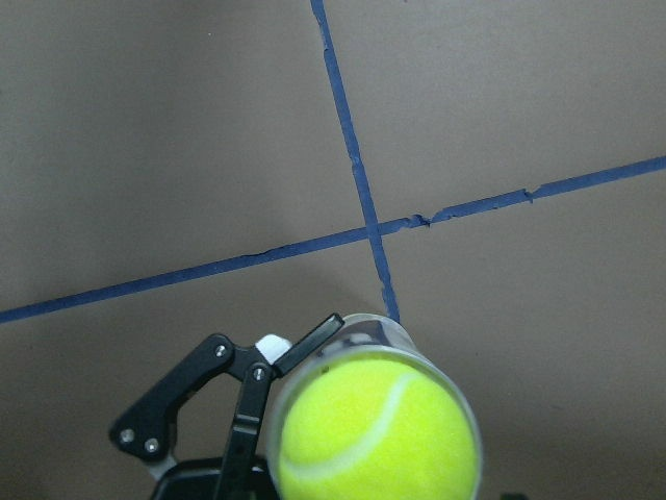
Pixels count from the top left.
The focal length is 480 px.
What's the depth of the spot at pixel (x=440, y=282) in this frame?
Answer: 387 mm.
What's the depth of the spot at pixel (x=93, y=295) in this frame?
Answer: 412 mm.
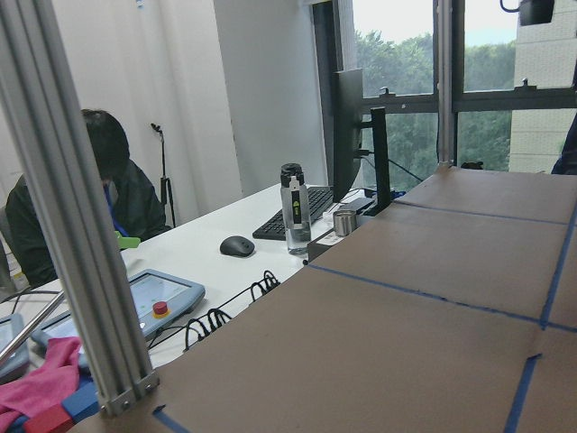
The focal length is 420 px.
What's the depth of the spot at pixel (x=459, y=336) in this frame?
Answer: 569 mm.
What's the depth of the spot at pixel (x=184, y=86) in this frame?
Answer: 2500 mm.
